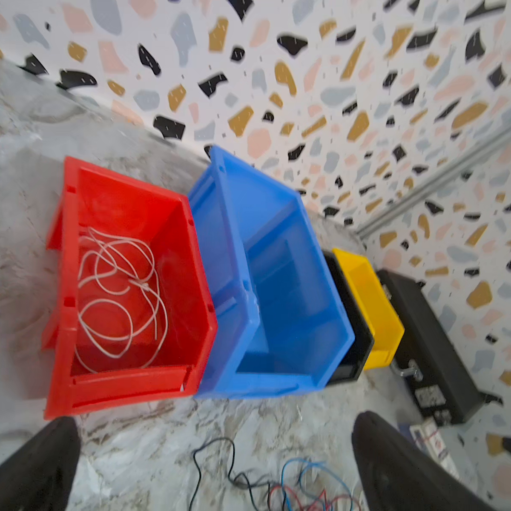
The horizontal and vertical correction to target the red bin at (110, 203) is 10 cm to the left and 1 cm up.
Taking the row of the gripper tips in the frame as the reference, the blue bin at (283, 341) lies above it.
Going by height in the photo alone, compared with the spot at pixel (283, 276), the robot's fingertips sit lower.
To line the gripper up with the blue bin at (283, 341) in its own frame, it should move 9 cm to the right and 16 cm down.
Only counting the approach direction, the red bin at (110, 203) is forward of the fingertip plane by 21 cm.
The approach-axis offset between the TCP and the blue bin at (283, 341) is 22 cm.
